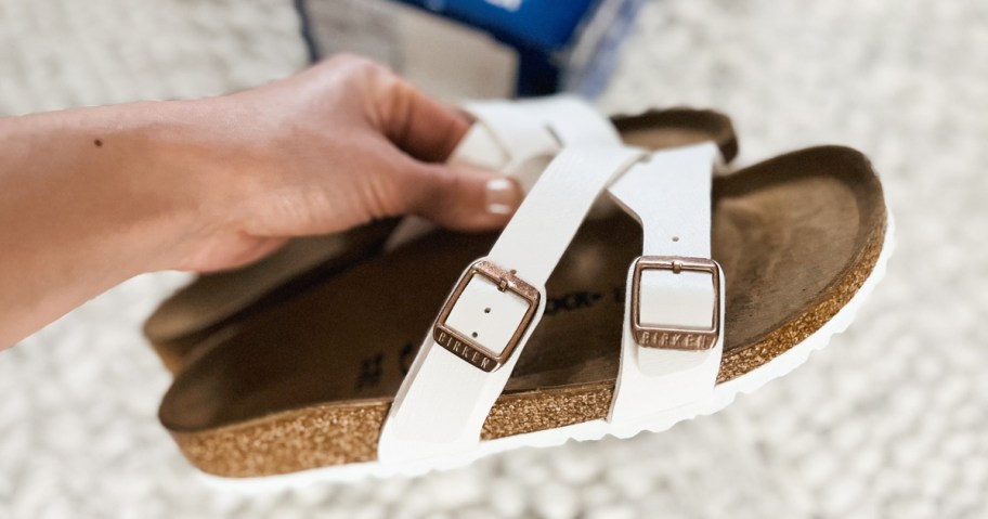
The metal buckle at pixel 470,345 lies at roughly 34.0 centimetres from the camera.
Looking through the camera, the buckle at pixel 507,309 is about 34.0 centimetres away.
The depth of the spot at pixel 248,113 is 37.4 centimetres.
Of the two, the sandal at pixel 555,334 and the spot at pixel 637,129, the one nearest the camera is the sandal at pixel 555,334.
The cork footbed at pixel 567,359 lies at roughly 36.8 centimetres from the camera.
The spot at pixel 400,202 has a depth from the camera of 40.2 centimetres.
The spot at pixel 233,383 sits 40.3 centimetres from the camera.
